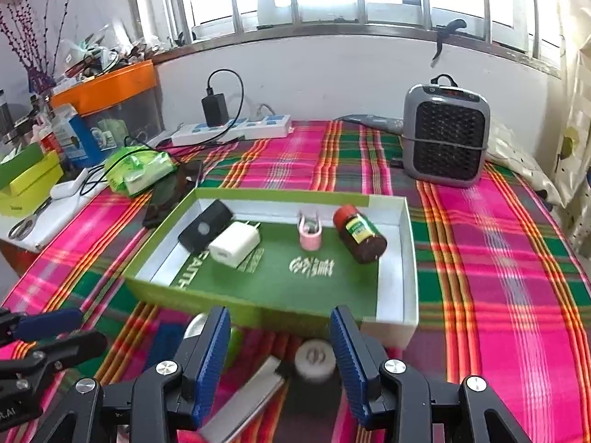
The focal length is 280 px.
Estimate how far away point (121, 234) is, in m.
0.332
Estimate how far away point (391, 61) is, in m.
0.449
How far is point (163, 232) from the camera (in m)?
0.273
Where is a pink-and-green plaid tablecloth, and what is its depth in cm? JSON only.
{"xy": [509, 283], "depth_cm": 19.7}
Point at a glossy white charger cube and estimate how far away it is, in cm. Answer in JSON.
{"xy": [234, 246], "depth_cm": 25.2}
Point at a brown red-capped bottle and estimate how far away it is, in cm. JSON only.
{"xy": [360, 232], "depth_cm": 23.1}
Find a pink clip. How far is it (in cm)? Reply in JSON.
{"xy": [310, 232], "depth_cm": 26.7}
